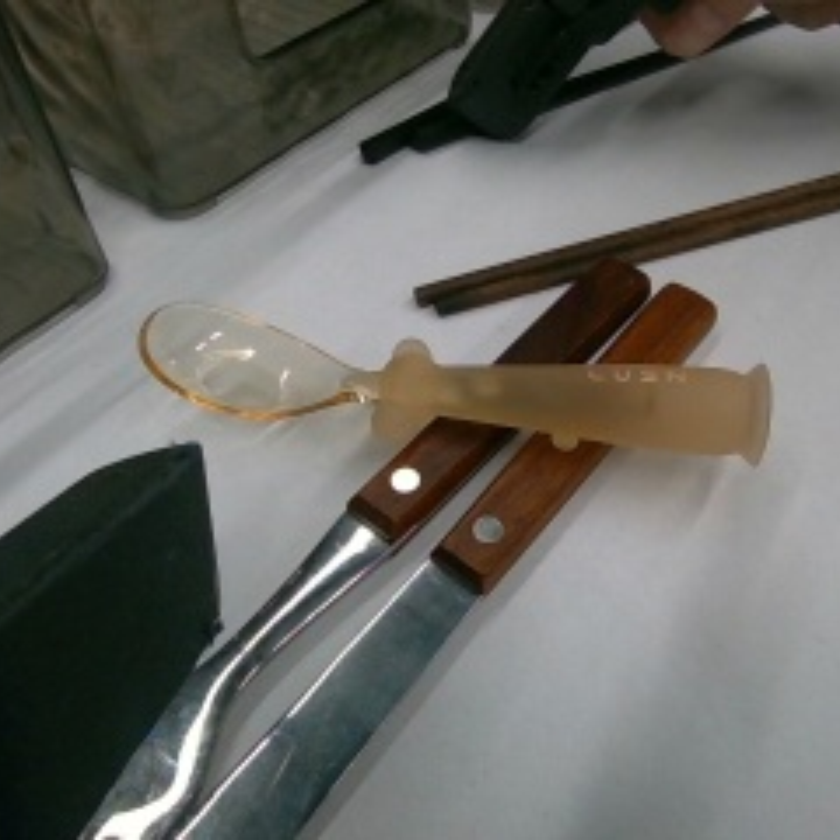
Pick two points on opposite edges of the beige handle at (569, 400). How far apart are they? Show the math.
Actual size ≈ 8.2 cm
Endpoints: (362, 386), (767, 415)
Size in pixels = √((767 − 362)² + (415 − 386)²) = 406 px
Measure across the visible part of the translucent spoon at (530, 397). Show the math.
Actual size ≈ 12.6 cm
Endpoints: (142, 355), (768, 423)
Size in pixels = √((768 − 142)² + (423 − 355)²) = 630 px
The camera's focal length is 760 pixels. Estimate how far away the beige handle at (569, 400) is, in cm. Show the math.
Distance = focal length × actual size ÷ size in pixels = 760 × 8.2 ÷ 406 = 15.3 cm
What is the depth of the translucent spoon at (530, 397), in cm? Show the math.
Distance = focal length × actual size ÷ size in pixels = 760 × 12.6 ÷ 630 = 15.2 cm
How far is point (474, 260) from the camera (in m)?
0.210
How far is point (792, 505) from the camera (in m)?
0.165
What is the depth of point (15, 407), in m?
0.169
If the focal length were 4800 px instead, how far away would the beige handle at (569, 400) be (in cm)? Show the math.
Distance = focal length × actual size ÷ size in pixels = 4800 × 8.2 ÷ 406 = 96.9 cm
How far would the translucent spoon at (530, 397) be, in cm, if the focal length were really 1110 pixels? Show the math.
Distance = focal length × actual size ÷ size in pixels = 1110 × 12.6 ÷ 630 = 22.2 cm
